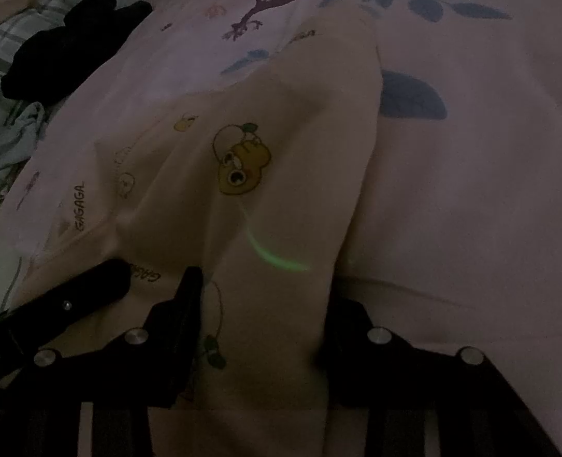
**Question:** Is it the point at (x=238, y=368) or the point at (x=163, y=233) that's closer to the camera?
**Answer:** The point at (x=238, y=368)

**Question:** Hey, which is nearer the camera, the point at (x=384, y=287) or the point at (x=124, y=58)?
**Answer:** The point at (x=384, y=287)

**Question:** Find the distance between the point at (x=32, y=170) and the camera. (in m)
**Answer:** 0.338 m

**Question:** Tell me the distance from the camera to the point at (x=113, y=249). (in m)
**Answer:** 0.150 m

**Question:** So how far away from us is the point at (x=512, y=37) in this picture (m)?
**Answer:** 0.123 m

